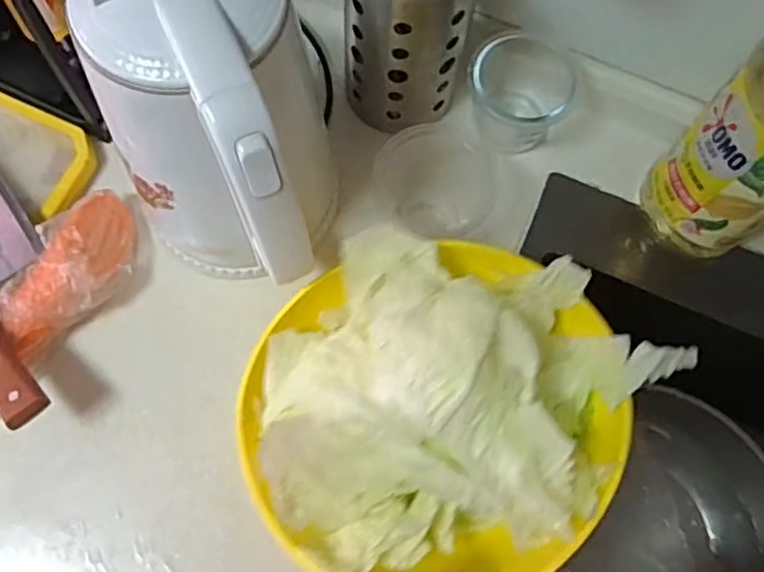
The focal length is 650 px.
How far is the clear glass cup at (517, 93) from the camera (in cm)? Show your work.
Opposite edges: (521, 33), (521, 152)
True size ≈ 10.3 cm
Apparent size = 152 - 33 = 119 px
Distance from the camera = focal length · true size / apparent size = 650 · 10.3 / 119 = 56.3 cm
